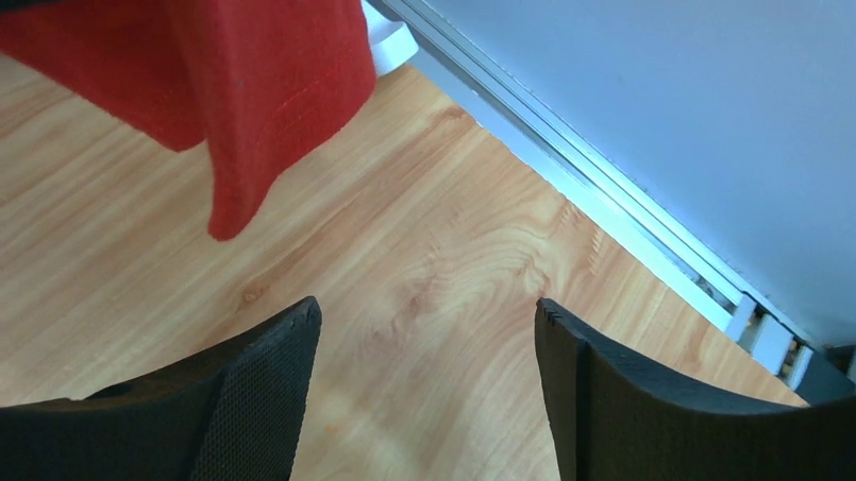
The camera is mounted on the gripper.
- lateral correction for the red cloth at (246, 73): left
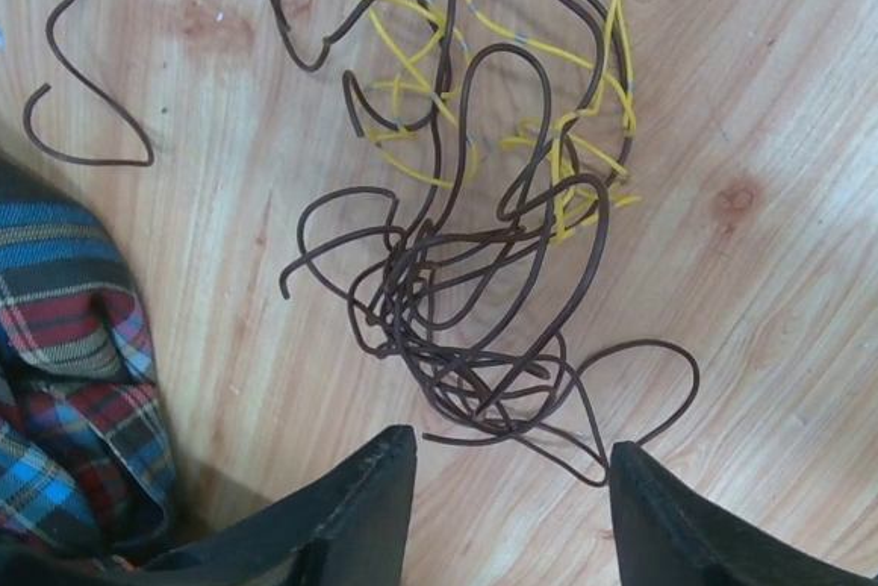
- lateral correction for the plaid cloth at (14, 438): left
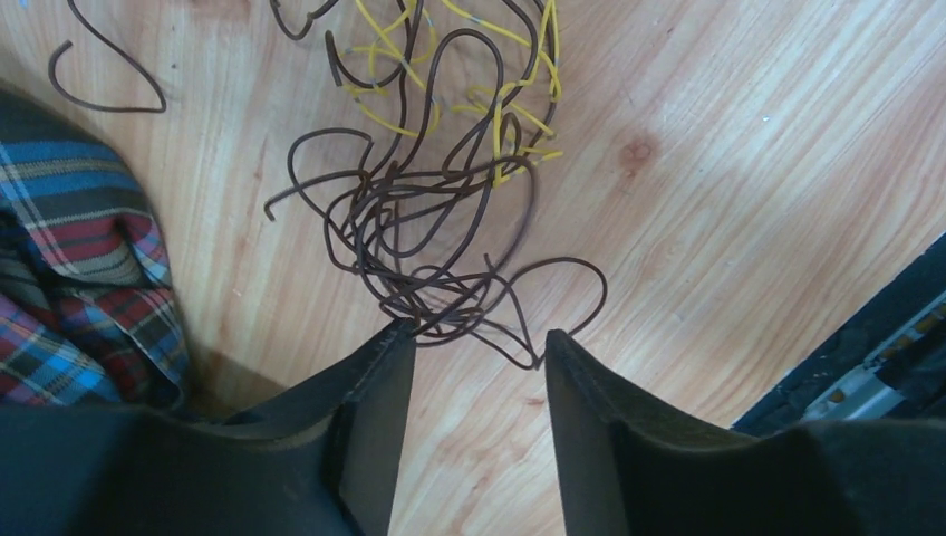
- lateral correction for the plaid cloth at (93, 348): left
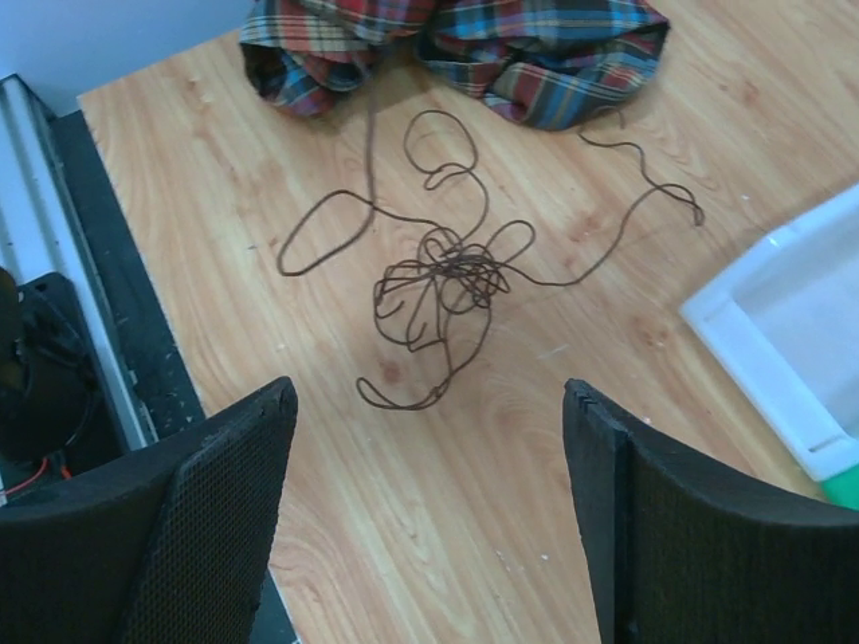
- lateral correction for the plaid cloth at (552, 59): right
